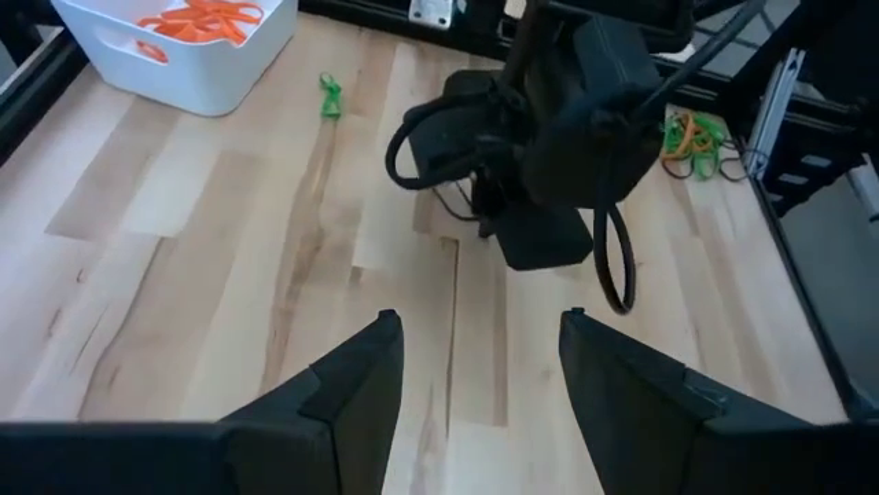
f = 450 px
Operator: I'm aiming for the white basket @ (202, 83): left or right from here?
Robot: left
Operator: What up/down adjustment of the end effector, in its own frame, centers it on the white basket, in mm?
Robot: 62 up
